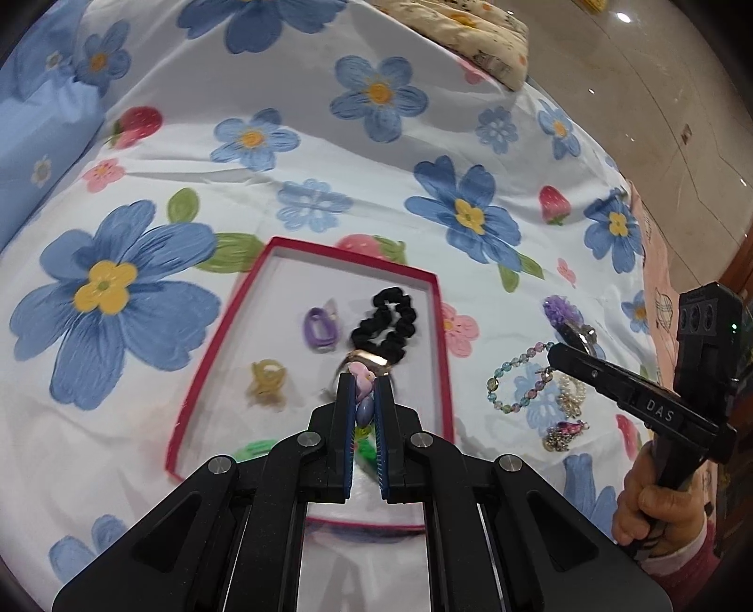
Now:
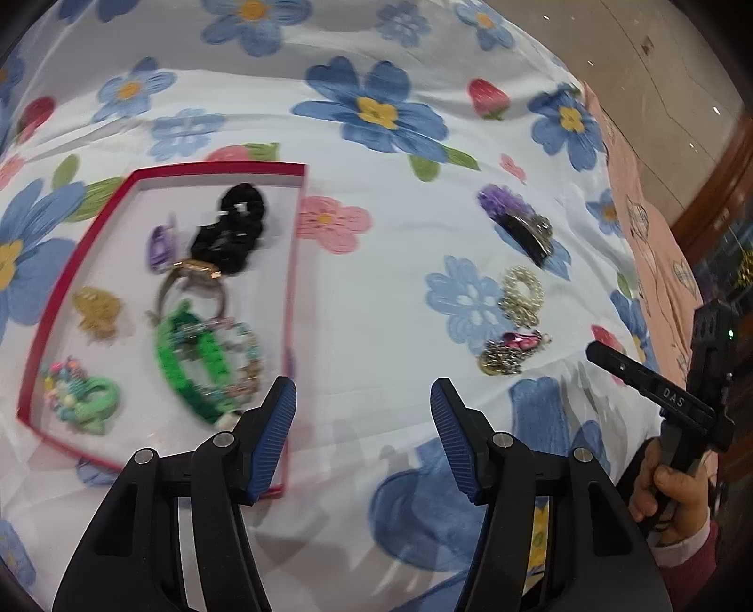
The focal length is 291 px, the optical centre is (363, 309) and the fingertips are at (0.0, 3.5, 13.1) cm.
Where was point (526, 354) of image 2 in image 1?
[572, 437]
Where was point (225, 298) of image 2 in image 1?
[394, 389]
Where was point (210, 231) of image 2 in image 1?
[368, 324]
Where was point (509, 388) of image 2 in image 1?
[561, 461]
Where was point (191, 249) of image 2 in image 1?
[352, 337]
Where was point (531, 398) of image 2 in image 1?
[575, 468]
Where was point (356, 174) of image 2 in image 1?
[464, 284]
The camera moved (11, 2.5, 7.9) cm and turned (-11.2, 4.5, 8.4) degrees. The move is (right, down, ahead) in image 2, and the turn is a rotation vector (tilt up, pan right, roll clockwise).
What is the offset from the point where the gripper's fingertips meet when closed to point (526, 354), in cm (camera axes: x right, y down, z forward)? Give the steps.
Match in image 1: (572, 437)
Lens distortion: too large to triangulate
Depth by eye ≈ 24.7 cm
Right of the camera ≈ 15.8 cm
Down from the camera ≈ 4.4 cm
Offset = (right, down, depth) - fingertips = (15.8, 4.4, 24.7) - (0.0, 3.5, 13.1) = (15.8, 0.9, 11.6) cm
Between the fingers? no
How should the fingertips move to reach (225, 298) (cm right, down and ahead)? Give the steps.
Match in image 1: (394, 389)
Lens distortion: too large to triangulate
Depth by eye ≈ 18.8 cm
Right of the camera ≈ -9.7 cm
Down from the camera ≈ -0.8 cm
Offset = (right, down, depth) - fingertips = (-9.7, -0.8, 18.8) - (0.0, 3.5, 13.1) = (-9.7, -4.3, 5.7) cm
Between the fingers? no
